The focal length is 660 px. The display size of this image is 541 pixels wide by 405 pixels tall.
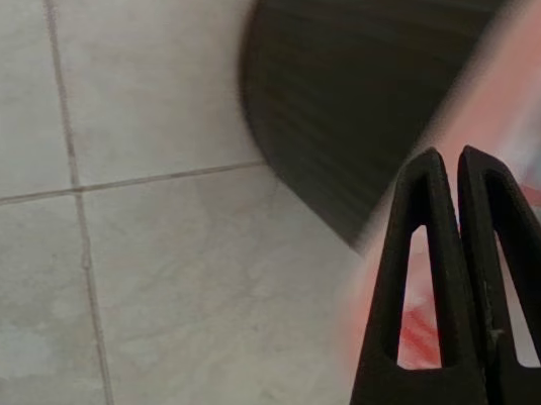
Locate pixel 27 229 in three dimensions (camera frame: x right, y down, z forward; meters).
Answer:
(-0.126, 0.014, 0.383)

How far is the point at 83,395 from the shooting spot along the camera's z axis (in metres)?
0.422

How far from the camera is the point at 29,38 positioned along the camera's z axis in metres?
0.357

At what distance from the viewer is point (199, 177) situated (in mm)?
407

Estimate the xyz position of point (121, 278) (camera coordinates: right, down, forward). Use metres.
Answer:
(-0.084, 0.044, 0.409)

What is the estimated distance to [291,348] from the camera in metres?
0.469

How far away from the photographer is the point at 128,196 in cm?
39.6

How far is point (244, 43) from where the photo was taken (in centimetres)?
39.3

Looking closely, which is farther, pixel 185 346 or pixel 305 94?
pixel 185 346

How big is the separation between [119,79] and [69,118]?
3.3cm

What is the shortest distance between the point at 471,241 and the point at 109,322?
347mm

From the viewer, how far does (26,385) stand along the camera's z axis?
40.9 cm

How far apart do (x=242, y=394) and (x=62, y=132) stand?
0.211 m

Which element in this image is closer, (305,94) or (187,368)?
(305,94)

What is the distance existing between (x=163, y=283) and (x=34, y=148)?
107 mm

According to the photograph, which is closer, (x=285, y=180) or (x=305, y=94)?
(x=305, y=94)

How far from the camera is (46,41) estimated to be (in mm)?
359
